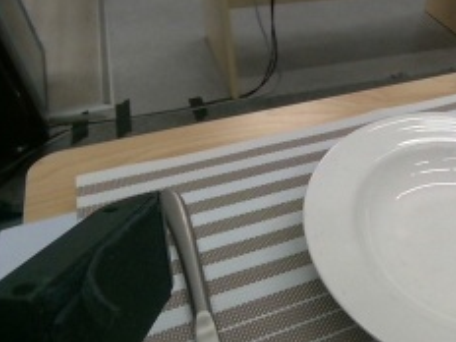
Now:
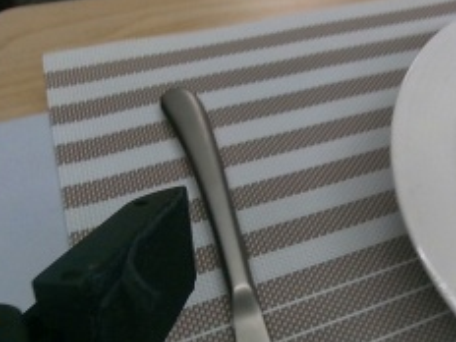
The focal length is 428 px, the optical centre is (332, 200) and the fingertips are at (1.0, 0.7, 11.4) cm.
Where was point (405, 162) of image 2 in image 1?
[313, 218]
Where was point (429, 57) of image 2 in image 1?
[334, 154]
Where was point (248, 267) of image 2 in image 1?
[209, 302]
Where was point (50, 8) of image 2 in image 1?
[82, 150]
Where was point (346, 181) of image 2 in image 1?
[284, 243]
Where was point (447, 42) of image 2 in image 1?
[347, 144]
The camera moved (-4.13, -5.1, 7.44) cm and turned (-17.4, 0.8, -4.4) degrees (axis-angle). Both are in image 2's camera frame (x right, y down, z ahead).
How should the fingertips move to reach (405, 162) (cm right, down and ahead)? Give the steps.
Same point in image 1: (313, 218)
Lens distortion: small
Corrected for the turn = (313, 218) rotated by (17.4, -0.8, 4.4) degrees = (310, 84)
Parallax in x = 310 - 405 = -95 px
Pixels from centre = 310 - 332 = -22 px
Depth = (focal length · move right - pixels from centre · move ahead) / parallax = (428 · (-4.13) - (-22) · 7.44) / (-95) = (-1767.64 - (-163.68)) / (-95) = -1603.96 / (-95) = 16.9 cm
Right of the camera = (x - centre x) · depth / focal length = (405 - 332) · 16.9 / 428 = 2.9 cm
Down from the camera = (y - centre y) · depth / focal length = (162 - 200) · 16.9 / 428 = -1.5 cm
From the fingertips = (right, down, depth) - fingertips = (2.9, -1.5, 16.9) - (1.0, 0.7, 11.4) = (1.9, -2.2, 5.5) cm
Between the fingers? no
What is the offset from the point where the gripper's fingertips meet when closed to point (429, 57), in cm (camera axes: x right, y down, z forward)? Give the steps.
Same point in image 1: (334, 154)
Lens distortion: small
Corrected for the turn = (334, 154) rotated by (17.4, -0.8, 4.4) degrees = (337, 14)
Parallax in x = 337 - 429 = -92 px
Pixels from centre = 337 - 332 = 5 px
Depth = (focal length · move right - pixels from centre · move ahead) / parallax = (428 · (-4.13) - 5 · 7.44) / (-92) = (-1767.64 - 37.2) / (-92) = -1804.84 / (-92) = 19.6 cm
Right of the camera = (x - centre x) · depth / focal length = (429 - 332) · 19.6 / 428 = 4.4 cm
Down from the camera = (y - centre y) · depth / focal length = (57 - 200) · 19.6 / 428 = -6.5 cm
From the fingertips = (right, down, depth) - fingertips = (4.4, -6.5, 19.6) - (1.0, 0.7, 11.4) = (3.4, -7.2, 8.2) cm
Between the fingers? no
